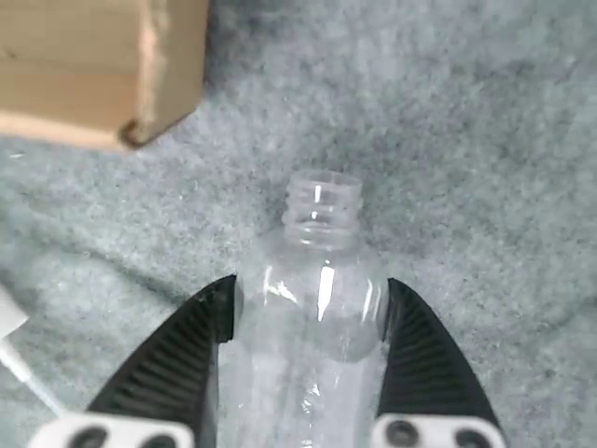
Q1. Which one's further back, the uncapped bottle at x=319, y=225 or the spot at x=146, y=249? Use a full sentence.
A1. In terms of distance to the camera, between the uncapped bottle at x=319, y=225 and the spot at x=146, y=249 the larger belongs to the spot at x=146, y=249.

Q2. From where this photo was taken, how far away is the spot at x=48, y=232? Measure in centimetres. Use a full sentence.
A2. The range from the camera to the spot at x=48, y=232 is 13.5 centimetres.

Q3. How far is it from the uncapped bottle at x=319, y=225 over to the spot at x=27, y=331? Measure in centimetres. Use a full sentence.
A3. The Euclidean distance from the uncapped bottle at x=319, y=225 to the spot at x=27, y=331 measures 11.4 centimetres.

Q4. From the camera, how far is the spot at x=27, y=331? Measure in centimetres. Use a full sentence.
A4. The spot at x=27, y=331 is at a depth of 14.9 centimetres.

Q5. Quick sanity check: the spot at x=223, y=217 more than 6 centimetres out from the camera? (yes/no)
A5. Yes

